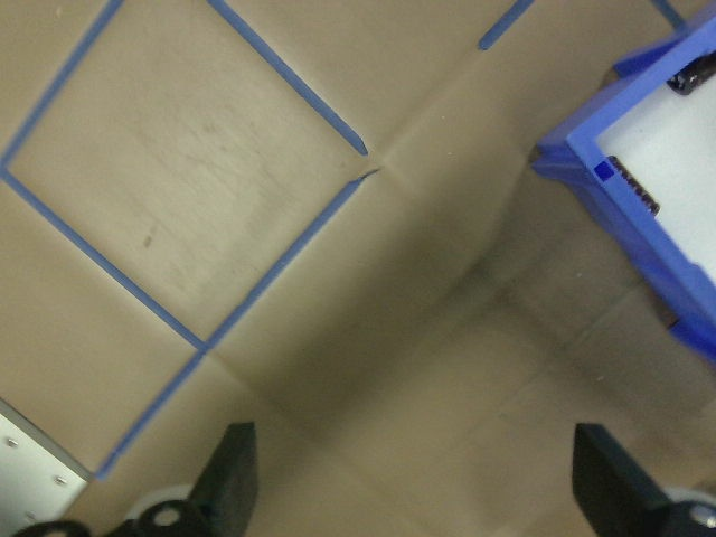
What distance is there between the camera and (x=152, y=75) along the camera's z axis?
0.44 metres

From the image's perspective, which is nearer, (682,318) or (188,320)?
(682,318)

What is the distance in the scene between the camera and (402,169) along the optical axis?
0.44m

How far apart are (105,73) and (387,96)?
0.792 ft

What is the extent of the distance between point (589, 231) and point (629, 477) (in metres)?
0.36

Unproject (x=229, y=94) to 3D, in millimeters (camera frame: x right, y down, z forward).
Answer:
(-112, -148, 438)

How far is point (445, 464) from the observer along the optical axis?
498mm

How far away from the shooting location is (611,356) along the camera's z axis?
0.46m

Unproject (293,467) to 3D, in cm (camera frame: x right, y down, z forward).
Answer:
(-6.8, 19.5, 51.0)

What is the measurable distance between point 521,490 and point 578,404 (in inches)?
4.03

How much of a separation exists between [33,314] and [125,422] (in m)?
0.14

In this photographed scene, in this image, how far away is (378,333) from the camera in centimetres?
47.5

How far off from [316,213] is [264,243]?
54 millimetres

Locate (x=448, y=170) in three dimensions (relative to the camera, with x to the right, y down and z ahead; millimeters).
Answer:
(72, -83, 439)

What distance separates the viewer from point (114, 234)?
47.2cm

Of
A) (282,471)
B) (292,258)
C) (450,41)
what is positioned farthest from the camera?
(282,471)

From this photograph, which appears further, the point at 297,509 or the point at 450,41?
the point at 297,509

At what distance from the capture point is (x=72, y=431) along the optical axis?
1.704 feet

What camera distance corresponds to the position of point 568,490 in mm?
494

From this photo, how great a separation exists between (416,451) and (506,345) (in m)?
0.14

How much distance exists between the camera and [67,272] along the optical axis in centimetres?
48.3

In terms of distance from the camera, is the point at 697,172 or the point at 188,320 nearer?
the point at 697,172

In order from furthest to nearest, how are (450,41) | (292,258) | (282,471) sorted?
(282,471), (292,258), (450,41)
